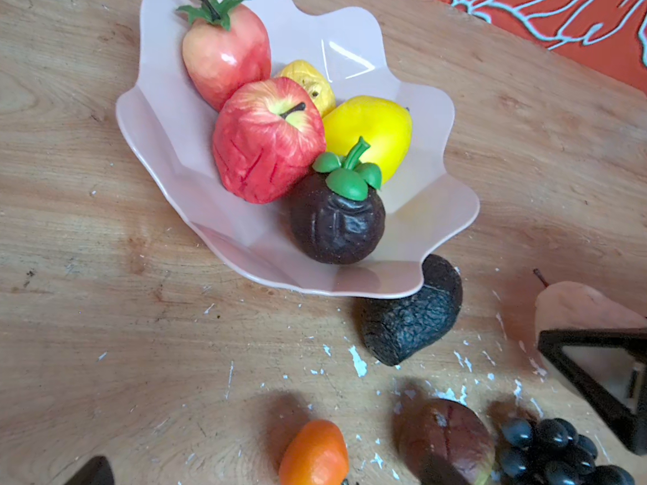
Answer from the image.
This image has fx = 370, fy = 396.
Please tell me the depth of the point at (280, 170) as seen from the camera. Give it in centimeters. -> 23.4 centimeters.
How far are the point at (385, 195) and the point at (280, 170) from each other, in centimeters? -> 10.7 centimeters.
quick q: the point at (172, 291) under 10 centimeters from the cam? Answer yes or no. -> No.
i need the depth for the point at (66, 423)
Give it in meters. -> 0.168 meters.
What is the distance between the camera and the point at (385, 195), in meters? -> 0.310 meters.
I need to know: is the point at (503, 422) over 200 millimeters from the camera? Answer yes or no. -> Yes.
